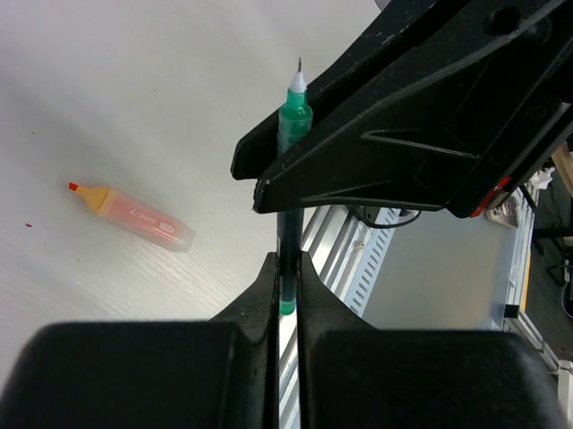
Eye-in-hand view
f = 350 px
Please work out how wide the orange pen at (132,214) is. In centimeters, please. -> Approximately 2.5 cm.
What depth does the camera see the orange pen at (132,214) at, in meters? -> That's 0.280 m.
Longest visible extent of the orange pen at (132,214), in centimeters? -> 10.5 cm, roughly.
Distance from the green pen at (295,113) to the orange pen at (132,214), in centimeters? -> Estimated: 22.5 cm.
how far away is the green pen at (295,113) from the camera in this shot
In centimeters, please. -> Depth: 9.7 cm.
